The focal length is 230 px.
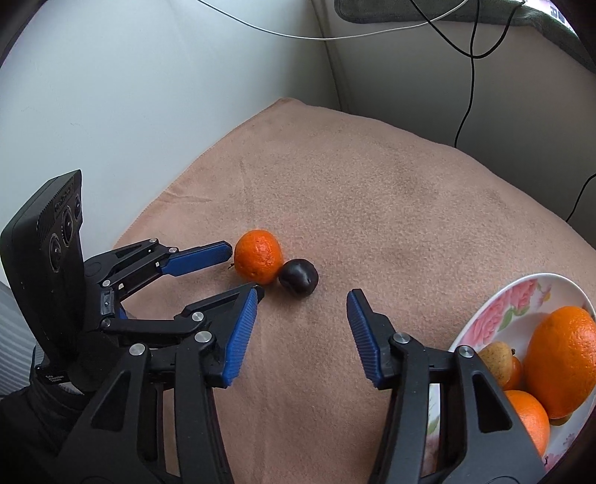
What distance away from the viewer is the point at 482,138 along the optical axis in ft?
0.780

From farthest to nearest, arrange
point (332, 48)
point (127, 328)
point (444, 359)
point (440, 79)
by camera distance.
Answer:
point (332, 48) → point (440, 79) → point (127, 328) → point (444, 359)

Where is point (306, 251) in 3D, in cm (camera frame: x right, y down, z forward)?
(0.5, 1.3, 17.9)

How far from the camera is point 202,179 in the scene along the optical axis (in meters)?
0.272

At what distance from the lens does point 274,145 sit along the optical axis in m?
0.265

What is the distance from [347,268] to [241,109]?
0.920 feet

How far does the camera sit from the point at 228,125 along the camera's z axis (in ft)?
0.983

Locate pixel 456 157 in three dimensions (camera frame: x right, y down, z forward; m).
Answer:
(0.157, -0.077, 0.181)

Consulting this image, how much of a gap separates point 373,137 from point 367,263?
0.483ft

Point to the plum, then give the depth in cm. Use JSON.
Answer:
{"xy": [298, 277], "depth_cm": 15.1}

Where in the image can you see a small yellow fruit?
(497, 359)

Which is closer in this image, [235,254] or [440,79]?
[235,254]

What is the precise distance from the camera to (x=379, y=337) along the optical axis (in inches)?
3.04

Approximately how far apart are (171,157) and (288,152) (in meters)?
0.160

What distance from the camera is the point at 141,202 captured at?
256 mm

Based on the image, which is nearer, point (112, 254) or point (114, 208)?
point (112, 254)

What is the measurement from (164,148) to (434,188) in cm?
31.1

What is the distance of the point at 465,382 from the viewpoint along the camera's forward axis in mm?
47

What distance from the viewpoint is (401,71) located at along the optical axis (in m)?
0.264
